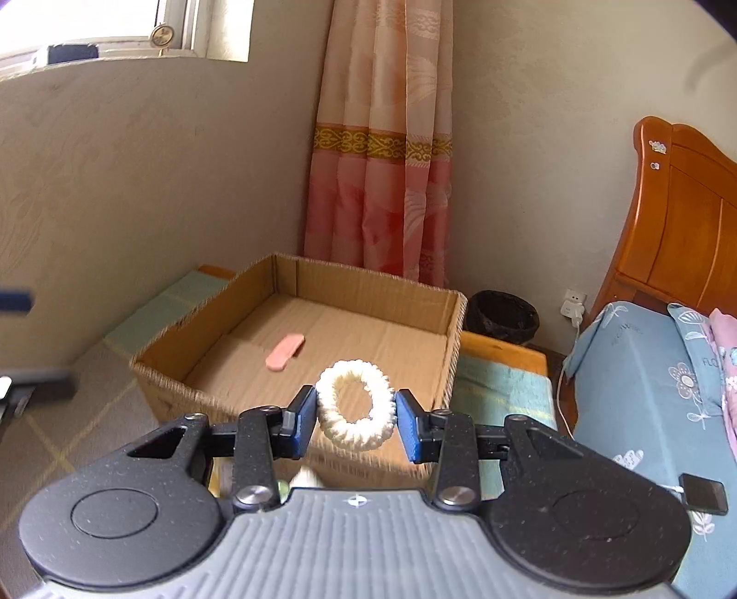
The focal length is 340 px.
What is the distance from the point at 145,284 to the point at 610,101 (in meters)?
1.323

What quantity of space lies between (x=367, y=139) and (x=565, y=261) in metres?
0.807

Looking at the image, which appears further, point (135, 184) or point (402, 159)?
point (402, 159)

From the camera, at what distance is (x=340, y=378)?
14.7 centimetres

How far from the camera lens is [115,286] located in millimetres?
385

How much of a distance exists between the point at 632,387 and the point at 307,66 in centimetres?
104.2

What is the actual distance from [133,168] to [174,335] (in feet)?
0.843

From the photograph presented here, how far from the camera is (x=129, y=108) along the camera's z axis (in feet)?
1.003

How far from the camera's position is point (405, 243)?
828mm

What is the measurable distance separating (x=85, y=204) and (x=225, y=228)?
0.302 meters

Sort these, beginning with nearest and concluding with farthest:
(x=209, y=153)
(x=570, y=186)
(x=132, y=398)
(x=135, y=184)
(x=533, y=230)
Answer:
1. (x=132, y=398)
2. (x=135, y=184)
3. (x=209, y=153)
4. (x=570, y=186)
5. (x=533, y=230)

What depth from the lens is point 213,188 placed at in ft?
1.712

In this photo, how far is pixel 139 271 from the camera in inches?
16.62

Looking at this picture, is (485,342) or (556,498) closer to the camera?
(556,498)

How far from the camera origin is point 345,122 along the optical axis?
70.4 centimetres

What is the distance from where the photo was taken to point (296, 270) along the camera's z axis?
17.11 inches

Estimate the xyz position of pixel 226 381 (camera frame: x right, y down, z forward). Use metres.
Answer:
(-0.129, 0.064, 0.317)

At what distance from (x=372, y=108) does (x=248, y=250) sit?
1.384 ft

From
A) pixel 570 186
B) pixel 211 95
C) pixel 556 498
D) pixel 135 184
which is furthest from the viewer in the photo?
pixel 570 186

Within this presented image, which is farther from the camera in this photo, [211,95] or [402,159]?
[402,159]

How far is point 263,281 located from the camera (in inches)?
16.91

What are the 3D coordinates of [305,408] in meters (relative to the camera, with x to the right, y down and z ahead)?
(-0.018, 0.031, 0.114)

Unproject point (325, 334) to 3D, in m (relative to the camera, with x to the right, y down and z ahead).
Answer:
(-0.036, 0.021, 0.399)
